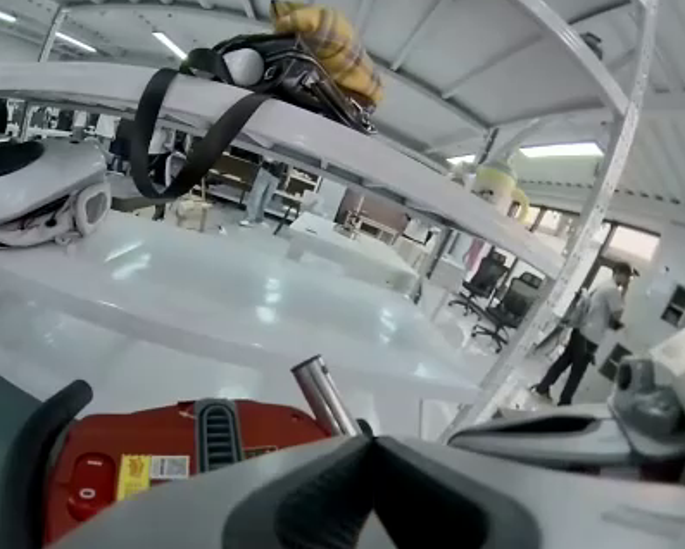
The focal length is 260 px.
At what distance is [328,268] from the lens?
1.06m

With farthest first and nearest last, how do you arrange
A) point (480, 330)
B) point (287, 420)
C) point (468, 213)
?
point (480, 330), point (468, 213), point (287, 420)

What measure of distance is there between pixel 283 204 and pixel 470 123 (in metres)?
4.29

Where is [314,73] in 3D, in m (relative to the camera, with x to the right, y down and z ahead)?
(-0.043, -0.291, 0.335)

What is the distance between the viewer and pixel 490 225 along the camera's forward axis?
41.2cm

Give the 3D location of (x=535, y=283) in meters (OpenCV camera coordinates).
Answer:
(2.706, 0.070, 3.104)

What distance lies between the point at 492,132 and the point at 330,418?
1.14 m

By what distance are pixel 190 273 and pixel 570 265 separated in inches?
35.37

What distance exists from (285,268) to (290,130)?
1.921 ft

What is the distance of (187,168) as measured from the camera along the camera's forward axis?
0.30 metres

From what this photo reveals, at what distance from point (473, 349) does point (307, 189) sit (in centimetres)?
412.5

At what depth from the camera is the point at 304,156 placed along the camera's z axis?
0.89 meters

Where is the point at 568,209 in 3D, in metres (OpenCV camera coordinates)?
(3.780, -1.223, 3.497)

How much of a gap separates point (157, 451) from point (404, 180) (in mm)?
433

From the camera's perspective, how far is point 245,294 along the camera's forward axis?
2.033ft

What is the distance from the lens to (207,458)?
0.14 m

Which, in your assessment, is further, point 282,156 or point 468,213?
point 282,156

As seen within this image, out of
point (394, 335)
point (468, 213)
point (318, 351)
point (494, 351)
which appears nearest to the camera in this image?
point (468, 213)

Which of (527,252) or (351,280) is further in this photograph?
(351,280)

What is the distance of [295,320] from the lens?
1.922ft

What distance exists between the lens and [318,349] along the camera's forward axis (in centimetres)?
50.3

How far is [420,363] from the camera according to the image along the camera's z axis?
581 mm
